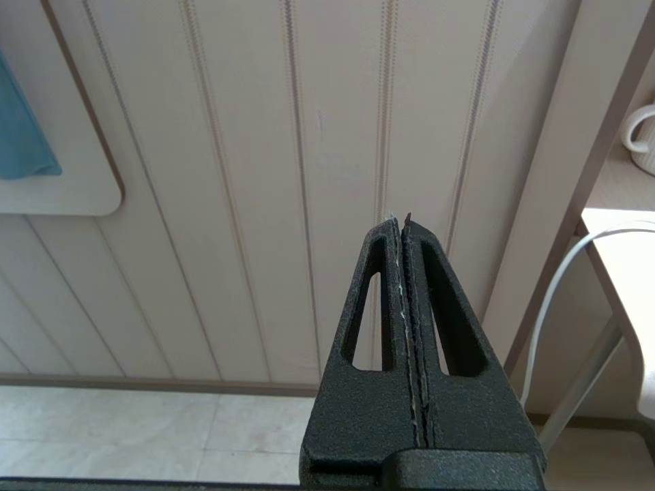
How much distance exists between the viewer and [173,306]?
84.4 centimetres

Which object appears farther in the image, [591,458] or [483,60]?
[591,458]

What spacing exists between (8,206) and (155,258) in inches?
8.50

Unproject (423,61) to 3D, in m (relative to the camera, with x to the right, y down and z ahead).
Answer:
(0.106, -0.204, 0.488)

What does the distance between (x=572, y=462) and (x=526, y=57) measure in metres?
0.905

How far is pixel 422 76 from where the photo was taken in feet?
1.636

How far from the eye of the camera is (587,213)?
1.575ft

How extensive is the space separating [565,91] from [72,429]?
46.69 inches

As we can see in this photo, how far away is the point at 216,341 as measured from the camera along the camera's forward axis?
3.001 ft

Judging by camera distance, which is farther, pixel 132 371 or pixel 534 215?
pixel 132 371

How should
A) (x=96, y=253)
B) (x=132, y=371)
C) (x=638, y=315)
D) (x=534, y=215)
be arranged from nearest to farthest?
(x=638, y=315) → (x=534, y=215) → (x=96, y=253) → (x=132, y=371)

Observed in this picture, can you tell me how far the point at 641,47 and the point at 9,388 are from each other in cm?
137.9

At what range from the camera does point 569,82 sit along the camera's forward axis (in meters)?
0.432

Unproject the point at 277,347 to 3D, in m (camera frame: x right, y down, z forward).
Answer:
(-0.102, 0.208, 0.911)

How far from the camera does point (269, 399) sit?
1.060m

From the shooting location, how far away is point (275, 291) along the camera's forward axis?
784 mm

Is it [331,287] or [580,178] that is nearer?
[580,178]

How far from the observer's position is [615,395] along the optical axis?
0.930m

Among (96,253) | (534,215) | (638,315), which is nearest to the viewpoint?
(638,315)

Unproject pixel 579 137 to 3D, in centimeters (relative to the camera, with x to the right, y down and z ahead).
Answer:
(24.4, -10.5, 41.4)

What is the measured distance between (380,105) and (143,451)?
3.035 feet

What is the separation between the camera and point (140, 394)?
3.570ft

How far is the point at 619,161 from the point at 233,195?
0.527 metres
